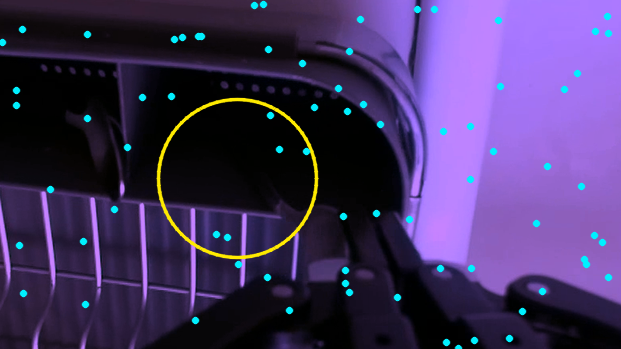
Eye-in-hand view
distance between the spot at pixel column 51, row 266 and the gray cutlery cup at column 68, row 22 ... 20.4 centimetres
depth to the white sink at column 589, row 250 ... 58.5 centimetres
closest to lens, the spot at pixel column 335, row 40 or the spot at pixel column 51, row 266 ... the spot at pixel column 335, row 40
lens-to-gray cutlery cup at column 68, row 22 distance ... 21.3 centimetres
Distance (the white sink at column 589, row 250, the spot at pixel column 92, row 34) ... 52.6 centimetres
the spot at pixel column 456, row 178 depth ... 35.5 centimetres
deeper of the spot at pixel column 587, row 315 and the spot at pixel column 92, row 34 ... the spot at pixel column 92, row 34
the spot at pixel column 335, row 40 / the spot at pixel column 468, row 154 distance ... 15.1 centimetres
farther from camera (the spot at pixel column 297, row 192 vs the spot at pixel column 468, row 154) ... the spot at pixel column 468, row 154
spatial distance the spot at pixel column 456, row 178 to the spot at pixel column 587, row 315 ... 24.4 centimetres
